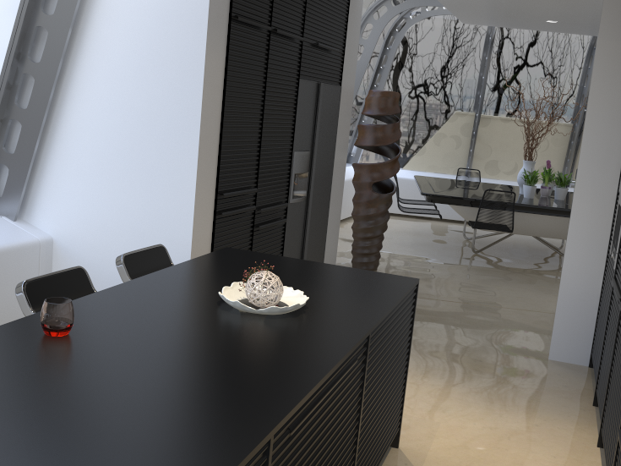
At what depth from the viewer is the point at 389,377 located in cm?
323

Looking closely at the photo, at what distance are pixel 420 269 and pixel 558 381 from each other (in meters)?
3.22

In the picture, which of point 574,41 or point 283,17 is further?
point 574,41

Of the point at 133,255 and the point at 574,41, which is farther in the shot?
the point at 574,41

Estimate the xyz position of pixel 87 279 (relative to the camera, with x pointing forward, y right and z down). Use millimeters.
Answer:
(3180, -939, 196)

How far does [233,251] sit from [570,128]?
921 centimetres

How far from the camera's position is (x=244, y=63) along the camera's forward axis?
474 centimetres

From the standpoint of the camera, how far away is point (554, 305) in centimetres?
696

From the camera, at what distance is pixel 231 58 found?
179 inches

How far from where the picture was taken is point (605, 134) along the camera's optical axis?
16.4 ft

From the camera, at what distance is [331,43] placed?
6208mm

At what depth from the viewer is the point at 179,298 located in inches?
111

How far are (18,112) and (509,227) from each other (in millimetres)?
5411

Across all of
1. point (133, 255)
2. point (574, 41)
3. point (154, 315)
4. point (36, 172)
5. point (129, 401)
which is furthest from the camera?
point (574, 41)

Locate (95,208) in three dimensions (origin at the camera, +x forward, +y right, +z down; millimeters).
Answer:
(4636, -1324, -151)

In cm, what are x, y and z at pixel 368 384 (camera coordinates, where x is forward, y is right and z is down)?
(280, 22, 57)

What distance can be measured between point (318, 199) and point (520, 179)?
158 inches

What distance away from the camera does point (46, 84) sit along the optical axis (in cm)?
454

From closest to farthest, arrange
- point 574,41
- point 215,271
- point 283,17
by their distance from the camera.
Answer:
1. point 215,271
2. point 283,17
3. point 574,41

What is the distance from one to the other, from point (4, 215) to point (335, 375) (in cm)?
321

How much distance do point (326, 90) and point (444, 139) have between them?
20.0ft

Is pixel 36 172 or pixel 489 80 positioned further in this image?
pixel 489 80

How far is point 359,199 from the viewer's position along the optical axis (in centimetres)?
754
